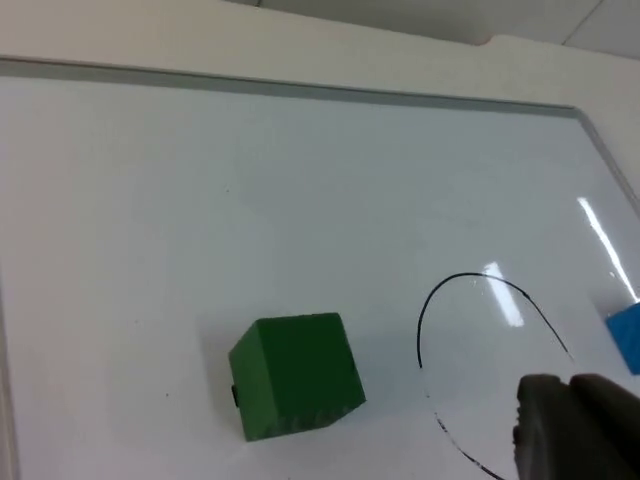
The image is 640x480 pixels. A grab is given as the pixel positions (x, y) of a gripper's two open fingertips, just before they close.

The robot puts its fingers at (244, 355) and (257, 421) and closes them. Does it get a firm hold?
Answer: No

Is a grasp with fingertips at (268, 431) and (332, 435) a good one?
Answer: No

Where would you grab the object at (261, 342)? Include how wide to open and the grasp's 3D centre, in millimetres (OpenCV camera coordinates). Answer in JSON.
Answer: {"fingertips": [[230, 327], [349, 440]], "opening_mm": 88, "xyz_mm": [-19, 71, 332]}

